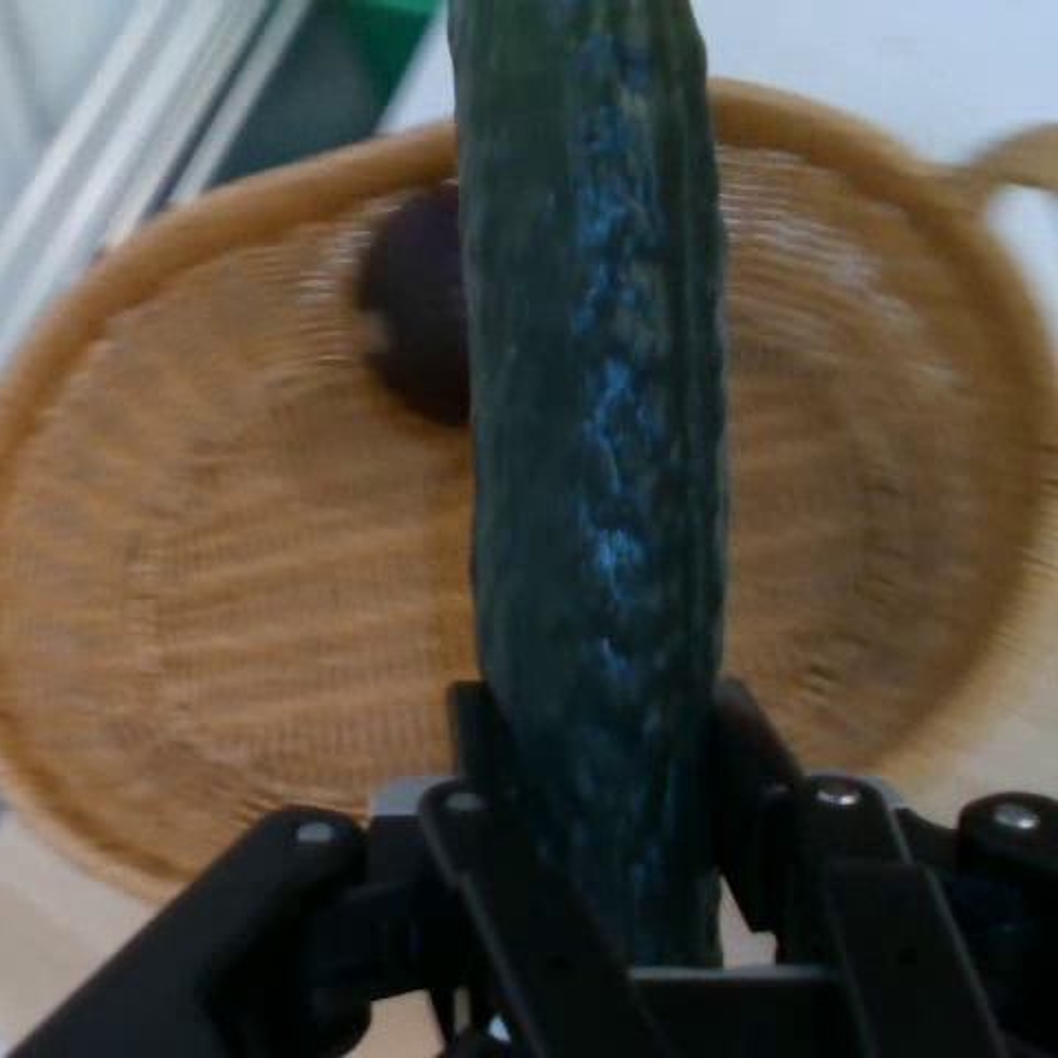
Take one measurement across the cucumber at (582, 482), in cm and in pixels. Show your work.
True size ≈ 3.0 cm
Opposite edges: (477, 486), (724, 477)
Size in pixels = √((724 − 477)² + (486 − 477)²) = 247 px
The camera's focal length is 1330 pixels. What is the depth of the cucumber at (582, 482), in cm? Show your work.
Distance from the camera = focal length × true size / size in pixels = 1330 × 3.0 / 247 = 16.2 cm
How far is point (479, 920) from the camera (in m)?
0.109
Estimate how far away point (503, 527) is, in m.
0.167
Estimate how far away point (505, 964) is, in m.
0.103
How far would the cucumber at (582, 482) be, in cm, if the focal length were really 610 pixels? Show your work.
Distance from the camera = focal length × true size / size in pixels = 610 × 3.0 / 247 = 7.4 cm
